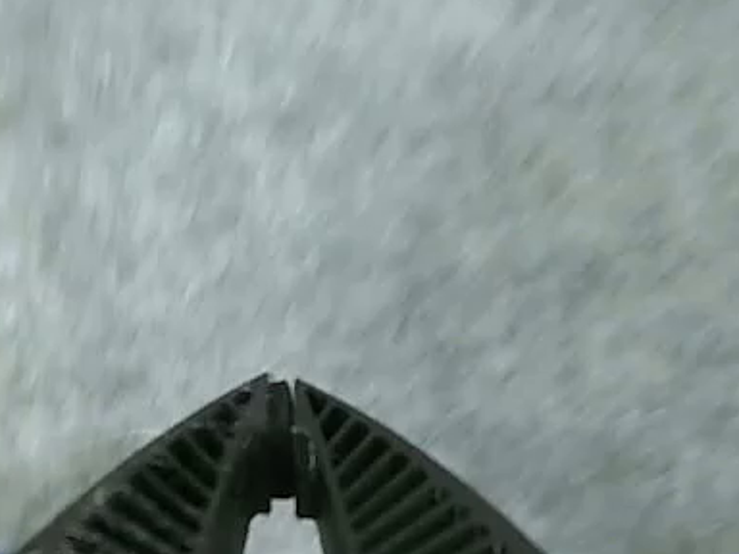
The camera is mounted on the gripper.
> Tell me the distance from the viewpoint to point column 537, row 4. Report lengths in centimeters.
16.8cm
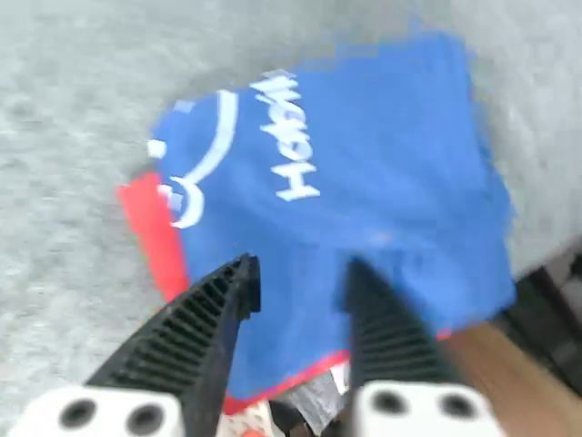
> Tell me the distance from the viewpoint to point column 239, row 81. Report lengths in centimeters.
23.8cm
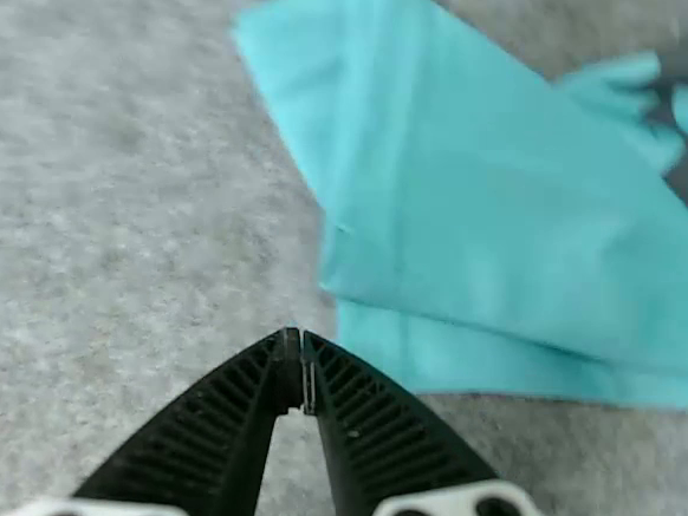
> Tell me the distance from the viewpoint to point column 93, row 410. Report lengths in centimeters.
16.6cm
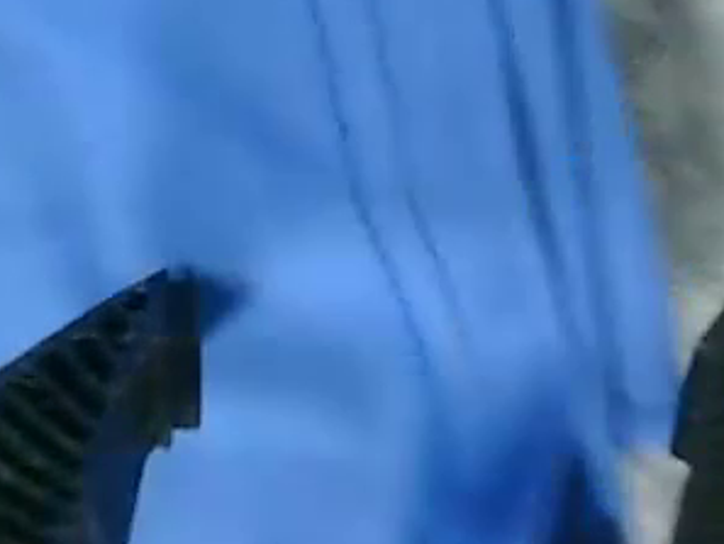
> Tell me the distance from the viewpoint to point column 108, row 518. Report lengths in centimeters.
10.6cm
